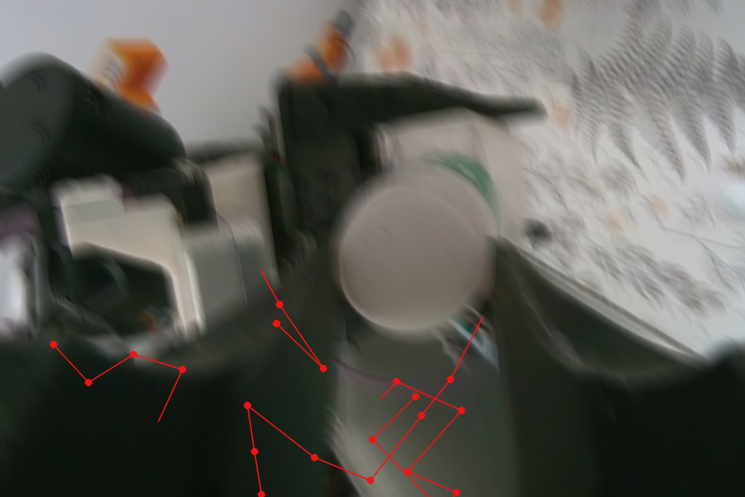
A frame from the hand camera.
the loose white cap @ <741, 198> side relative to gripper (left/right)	right
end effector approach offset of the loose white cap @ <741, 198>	11.8 centimetres
